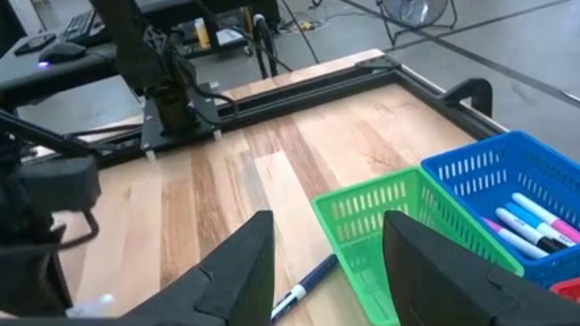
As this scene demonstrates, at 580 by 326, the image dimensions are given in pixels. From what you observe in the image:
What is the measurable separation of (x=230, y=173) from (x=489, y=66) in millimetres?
2487

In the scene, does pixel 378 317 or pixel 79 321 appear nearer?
pixel 79 321

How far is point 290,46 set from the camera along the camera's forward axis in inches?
134.44

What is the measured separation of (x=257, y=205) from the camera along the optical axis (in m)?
0.508

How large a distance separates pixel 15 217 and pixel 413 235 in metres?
0.313

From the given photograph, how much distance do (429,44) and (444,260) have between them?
10.826ft

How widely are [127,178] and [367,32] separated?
311.1 cm

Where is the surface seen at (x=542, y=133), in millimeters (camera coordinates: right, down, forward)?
(1157, -133, 1949)

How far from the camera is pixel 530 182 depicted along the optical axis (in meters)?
0.425

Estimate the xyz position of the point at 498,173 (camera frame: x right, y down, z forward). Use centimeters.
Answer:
(21.6, 1.1, 44.1)

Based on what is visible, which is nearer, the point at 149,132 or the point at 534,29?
the point at 149,132

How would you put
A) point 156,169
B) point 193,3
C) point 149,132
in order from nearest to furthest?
1. point 156,169
2. point 149,132
3. point 193,3

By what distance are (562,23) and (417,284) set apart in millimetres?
3572

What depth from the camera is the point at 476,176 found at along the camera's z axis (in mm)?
436

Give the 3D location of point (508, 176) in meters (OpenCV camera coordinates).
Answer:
(0.226, 0.014, 0.442)

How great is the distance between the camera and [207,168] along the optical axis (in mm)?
600

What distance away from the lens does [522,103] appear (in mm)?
2191

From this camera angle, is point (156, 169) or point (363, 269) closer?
point (363, 269)

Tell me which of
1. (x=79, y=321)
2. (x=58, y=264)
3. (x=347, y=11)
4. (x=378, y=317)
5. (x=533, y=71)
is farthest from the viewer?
(x=347, y=11)

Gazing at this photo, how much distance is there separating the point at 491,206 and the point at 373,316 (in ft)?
0.685

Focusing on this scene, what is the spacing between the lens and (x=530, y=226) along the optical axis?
1.263ft

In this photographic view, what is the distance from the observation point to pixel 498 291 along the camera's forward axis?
0.213 ft

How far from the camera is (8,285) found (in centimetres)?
26.2
